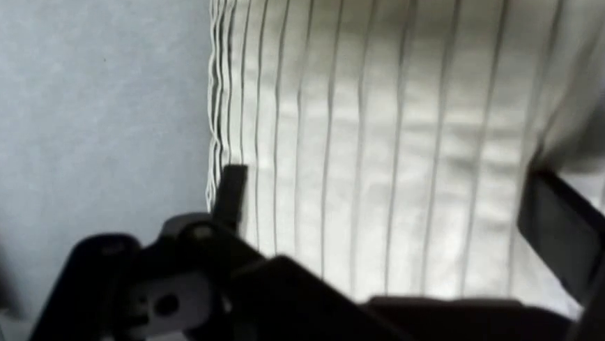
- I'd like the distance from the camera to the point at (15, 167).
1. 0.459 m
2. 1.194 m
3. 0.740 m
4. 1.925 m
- 1.
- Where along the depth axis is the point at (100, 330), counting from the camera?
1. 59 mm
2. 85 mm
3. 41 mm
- 2.
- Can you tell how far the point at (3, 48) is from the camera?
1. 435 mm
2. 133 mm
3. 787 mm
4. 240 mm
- 1.
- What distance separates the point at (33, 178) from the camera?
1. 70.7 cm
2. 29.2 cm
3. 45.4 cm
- 3.
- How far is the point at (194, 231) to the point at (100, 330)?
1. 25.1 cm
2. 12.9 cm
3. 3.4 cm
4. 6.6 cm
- 3.
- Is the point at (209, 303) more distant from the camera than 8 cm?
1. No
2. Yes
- 2.
